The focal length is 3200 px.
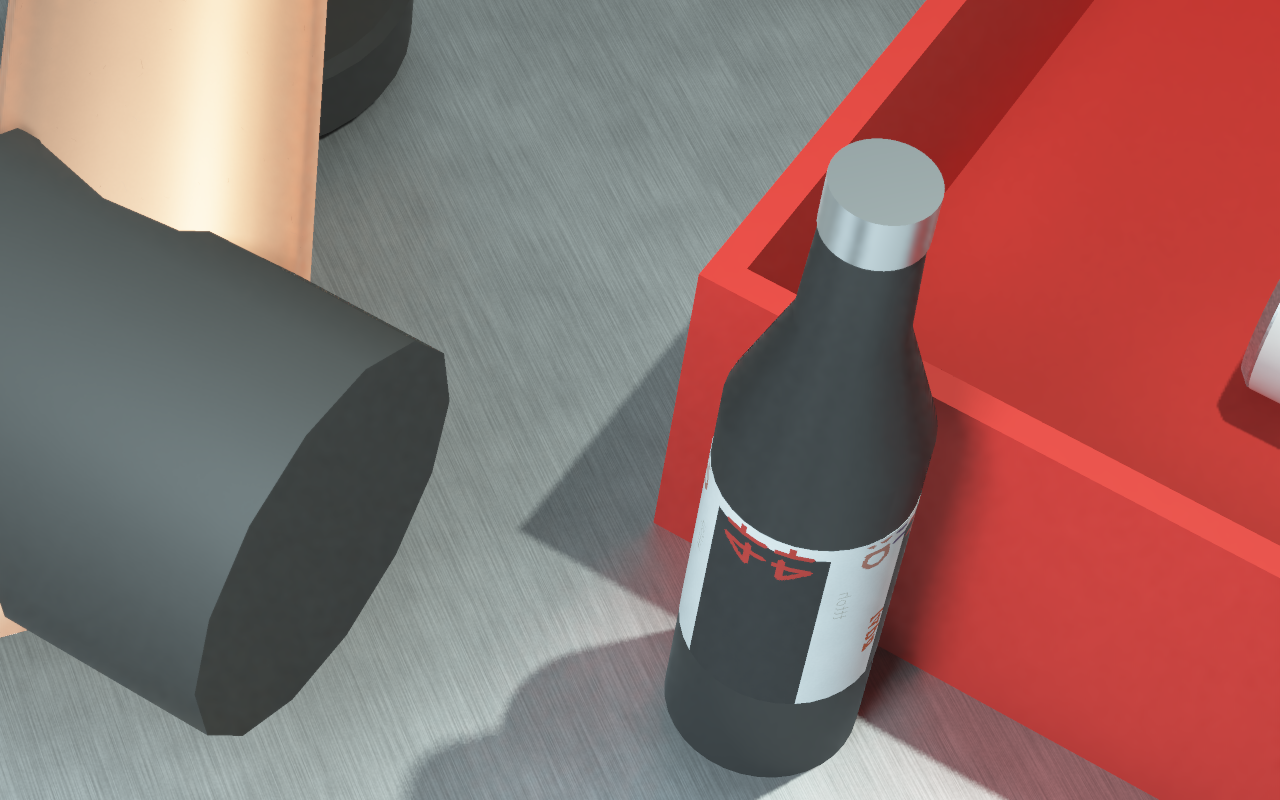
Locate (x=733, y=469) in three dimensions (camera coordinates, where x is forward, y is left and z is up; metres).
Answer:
(0.869, -0.025, -0.019)

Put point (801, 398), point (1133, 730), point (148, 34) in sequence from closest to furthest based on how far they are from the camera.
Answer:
point (148, 34) < point (801, 398) < point (1133, 730)

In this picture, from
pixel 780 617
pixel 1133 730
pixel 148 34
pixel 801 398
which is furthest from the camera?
pixel 1133 730

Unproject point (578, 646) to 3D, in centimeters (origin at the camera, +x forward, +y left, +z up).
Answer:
(98.5, 1.9, -7.6)

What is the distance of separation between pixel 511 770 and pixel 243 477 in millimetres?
268

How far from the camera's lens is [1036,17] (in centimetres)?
111.6

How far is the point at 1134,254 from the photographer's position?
1.111 meters

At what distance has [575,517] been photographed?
101.6 centimetres

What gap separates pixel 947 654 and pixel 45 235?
1.166ft

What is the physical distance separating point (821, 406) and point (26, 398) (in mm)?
222

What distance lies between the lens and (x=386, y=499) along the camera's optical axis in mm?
780

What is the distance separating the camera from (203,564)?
2.326ft

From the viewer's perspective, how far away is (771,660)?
3.003 ft

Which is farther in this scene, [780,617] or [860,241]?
[780,617]

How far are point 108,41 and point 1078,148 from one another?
46.1 cm

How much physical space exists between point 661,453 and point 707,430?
66 millimetres

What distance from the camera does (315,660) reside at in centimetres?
79.0

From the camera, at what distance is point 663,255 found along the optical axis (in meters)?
1.091

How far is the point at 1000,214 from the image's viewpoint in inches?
43.94

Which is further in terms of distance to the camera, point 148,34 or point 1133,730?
point 1133,730

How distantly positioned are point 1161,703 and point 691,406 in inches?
6.52

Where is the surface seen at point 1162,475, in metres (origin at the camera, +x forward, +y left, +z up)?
(1.049, -0.172, -0.025)
